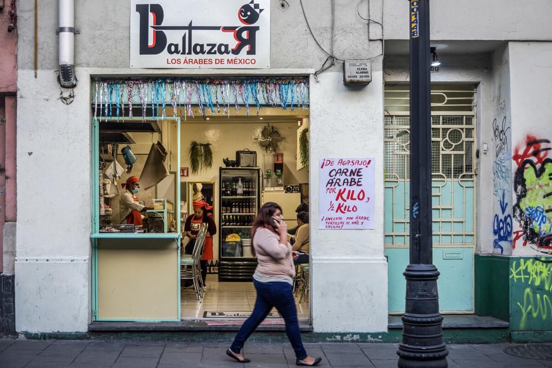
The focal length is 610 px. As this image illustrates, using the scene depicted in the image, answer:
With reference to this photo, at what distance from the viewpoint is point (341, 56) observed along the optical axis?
8.36 m

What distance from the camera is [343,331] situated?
8.16 meters

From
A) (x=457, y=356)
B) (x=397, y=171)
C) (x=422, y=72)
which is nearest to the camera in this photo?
(x=422, y=72)

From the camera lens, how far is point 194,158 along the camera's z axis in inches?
597

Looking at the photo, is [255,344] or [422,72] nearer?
[422,72]

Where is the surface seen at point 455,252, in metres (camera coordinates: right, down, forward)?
(2.65, 1.02, 9.05)

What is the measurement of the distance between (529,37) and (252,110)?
13.3 ft

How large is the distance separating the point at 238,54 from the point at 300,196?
6575mm

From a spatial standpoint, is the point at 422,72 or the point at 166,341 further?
the point at 166,341

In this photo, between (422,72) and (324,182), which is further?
(324,182)

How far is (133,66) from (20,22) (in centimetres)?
160

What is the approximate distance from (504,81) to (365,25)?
2.14 meters

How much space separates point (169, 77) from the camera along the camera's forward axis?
8.39 meters

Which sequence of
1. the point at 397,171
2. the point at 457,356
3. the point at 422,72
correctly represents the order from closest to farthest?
the point at 422,72 → the point at 457,356 → the point at 397,171

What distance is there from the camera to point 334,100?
834 cm

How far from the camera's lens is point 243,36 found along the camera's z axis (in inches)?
326

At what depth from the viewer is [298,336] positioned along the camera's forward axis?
22.7 ft

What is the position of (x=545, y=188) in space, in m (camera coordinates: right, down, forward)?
(3.69, 0.07, 8.35)

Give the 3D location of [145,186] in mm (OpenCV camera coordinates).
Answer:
(-2060, 33, 9656)

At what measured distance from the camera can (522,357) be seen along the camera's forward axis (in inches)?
300

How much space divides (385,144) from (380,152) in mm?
822

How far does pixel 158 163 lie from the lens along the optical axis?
30.8 ft

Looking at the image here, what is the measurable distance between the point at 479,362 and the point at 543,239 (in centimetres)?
206
